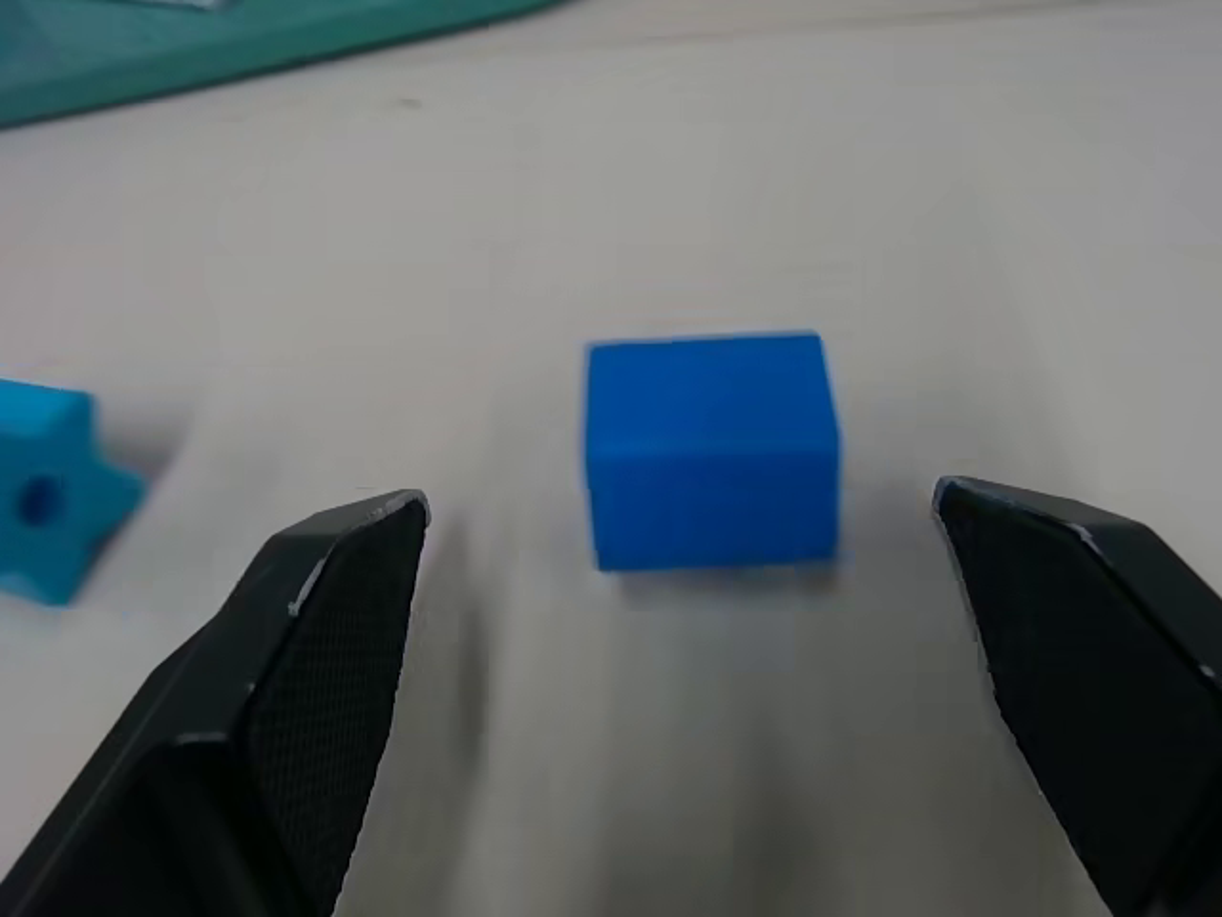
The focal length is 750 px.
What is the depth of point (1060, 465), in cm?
11.0
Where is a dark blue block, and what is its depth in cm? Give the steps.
Position in the image: (709, 476)
Edges: (585, 458), (839, 446)
Span in the image = √((839 - 585)² + (458 - 446)²) = 254 px
Actual span ≈ 2.9 cm
Depth = focal length × actual span / span in the image = 750 × 2.9 / 254 = 8.6 cm
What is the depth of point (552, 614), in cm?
10.4
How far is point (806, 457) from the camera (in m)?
0.09
